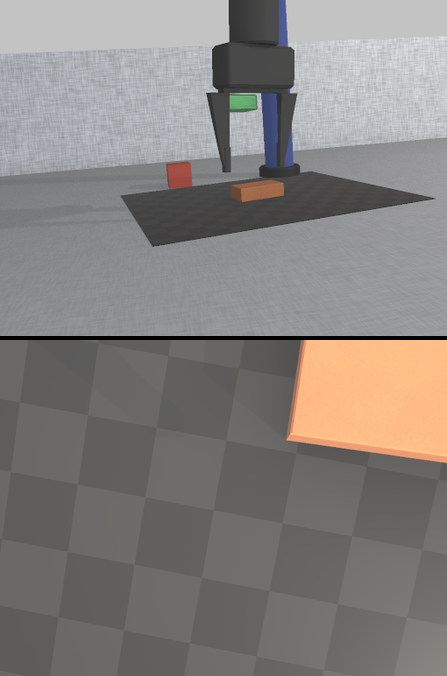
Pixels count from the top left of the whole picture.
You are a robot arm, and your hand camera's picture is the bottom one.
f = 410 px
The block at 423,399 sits 11.4cm from the camera.
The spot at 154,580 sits 15.0cm from the camera.
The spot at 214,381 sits 14.2cm from the camera.
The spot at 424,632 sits 14.2cm from the camera.
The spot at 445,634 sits 14.1cm from the camera.
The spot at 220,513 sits 14.6cm from the camera.
